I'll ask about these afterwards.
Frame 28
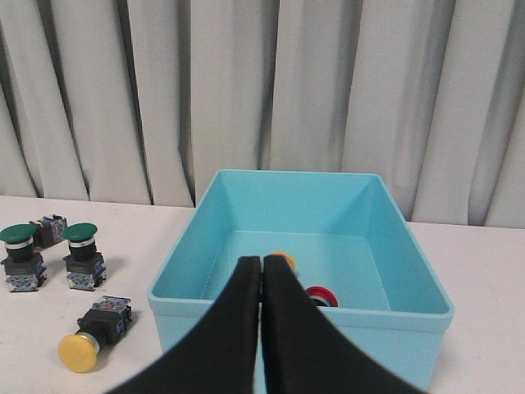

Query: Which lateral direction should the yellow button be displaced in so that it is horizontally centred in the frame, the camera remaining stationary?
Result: right
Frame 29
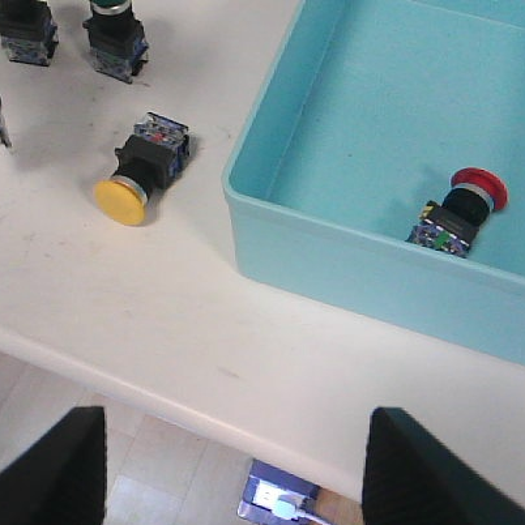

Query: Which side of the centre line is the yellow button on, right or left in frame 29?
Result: left
